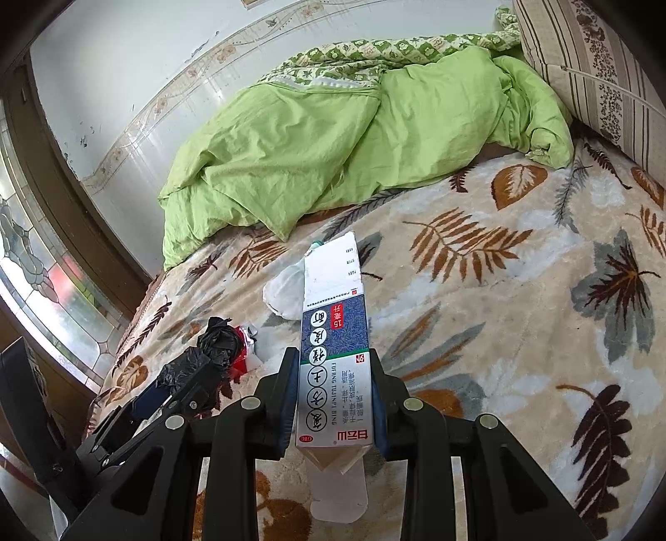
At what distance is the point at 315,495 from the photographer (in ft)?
0.311

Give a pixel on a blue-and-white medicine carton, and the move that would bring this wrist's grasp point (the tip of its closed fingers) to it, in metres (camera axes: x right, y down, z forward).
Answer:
(333,354), offset (0.001, -0.007, -0.021)

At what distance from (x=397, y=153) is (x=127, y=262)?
1.119 m

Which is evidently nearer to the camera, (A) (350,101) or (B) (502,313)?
(B) (502,313)

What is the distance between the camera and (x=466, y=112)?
329 mm

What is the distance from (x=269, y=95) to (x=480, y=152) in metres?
0.453

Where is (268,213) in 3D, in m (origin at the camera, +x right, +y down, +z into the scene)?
(-0.108, -0.133, 0.442)

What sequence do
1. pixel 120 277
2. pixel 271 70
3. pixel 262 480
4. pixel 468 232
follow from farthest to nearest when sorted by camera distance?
pixel 120 277
pixel 271 70
pixel 468 232
pixel 262 480

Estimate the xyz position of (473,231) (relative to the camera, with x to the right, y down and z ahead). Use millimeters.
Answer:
(179, -69, 275)

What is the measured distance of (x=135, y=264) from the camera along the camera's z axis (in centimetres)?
90.7

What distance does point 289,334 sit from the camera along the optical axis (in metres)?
0.285

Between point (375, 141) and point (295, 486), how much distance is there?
0.518m

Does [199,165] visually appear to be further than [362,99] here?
Yes

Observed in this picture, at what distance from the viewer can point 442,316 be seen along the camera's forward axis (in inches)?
8.52

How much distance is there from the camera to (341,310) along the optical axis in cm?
12.0

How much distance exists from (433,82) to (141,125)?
95.9 centimetres

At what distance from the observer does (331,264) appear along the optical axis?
13.7 centimetres

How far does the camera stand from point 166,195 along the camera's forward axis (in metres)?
0.646
